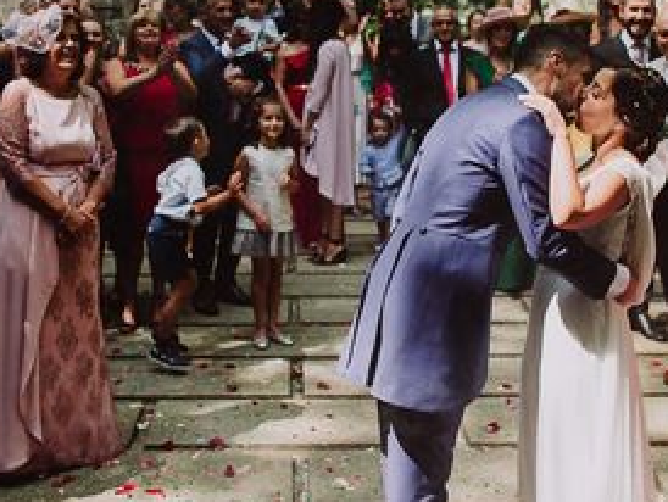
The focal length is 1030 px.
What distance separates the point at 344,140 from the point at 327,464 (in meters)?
4.28

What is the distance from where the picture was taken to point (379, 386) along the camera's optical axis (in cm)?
322

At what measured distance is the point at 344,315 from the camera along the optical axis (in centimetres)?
734

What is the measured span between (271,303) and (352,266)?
2365mm

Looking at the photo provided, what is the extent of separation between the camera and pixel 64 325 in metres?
4.75

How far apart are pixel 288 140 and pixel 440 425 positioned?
518cm

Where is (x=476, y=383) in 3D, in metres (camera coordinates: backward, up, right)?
(-3.24, -0.40, 0.44)

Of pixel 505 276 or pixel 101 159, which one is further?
pixel 505 276

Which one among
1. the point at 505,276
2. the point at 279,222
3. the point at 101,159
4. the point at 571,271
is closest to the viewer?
the point at 571,271

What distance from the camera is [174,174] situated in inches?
250

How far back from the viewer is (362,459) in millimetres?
4976

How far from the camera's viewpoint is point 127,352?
257 inches

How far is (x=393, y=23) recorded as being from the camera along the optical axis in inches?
341

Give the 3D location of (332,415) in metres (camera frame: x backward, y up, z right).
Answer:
(-5.52, -0.84, -0.01)

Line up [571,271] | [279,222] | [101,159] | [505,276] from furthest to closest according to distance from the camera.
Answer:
[505,276]
[279,222]
[101,159]
[571,271]

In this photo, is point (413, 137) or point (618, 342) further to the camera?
point (413, 137)

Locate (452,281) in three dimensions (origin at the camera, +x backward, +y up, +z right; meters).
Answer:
(-3.16, -0.09, 0.36)

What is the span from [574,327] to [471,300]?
1.01 feet

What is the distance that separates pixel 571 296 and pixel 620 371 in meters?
0.25

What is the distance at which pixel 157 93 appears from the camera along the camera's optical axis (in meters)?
6.86

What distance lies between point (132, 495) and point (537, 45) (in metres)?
2.59

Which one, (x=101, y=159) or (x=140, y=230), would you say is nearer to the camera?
(x=101, y=159)

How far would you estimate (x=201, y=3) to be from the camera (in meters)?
8.47
